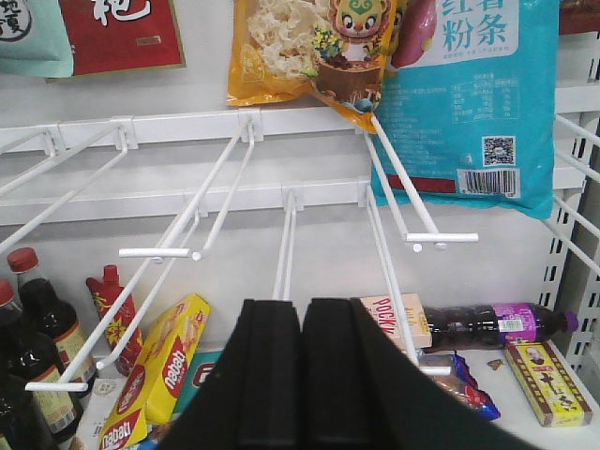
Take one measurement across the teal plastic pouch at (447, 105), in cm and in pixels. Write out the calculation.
Real size ~ 15.7 cm
Opposite edges: (381, 103), (553, 109)
Size in the image = sqrt((553 - 381)**2 + (109 - 103)**2) = 172 px
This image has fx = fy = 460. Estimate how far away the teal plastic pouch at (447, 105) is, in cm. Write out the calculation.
Distance from the camera = focal length * real size / size in the image = 460 * 15.7 / 172 = 42.0 cm
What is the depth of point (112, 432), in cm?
52.3
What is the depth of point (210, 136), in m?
0.542
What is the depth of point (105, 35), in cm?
46.3
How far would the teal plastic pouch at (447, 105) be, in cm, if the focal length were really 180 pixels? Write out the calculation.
Distance from the camera = focal length * real size / size in the image = 180 * 15.7 / 172 = 16.4 cm
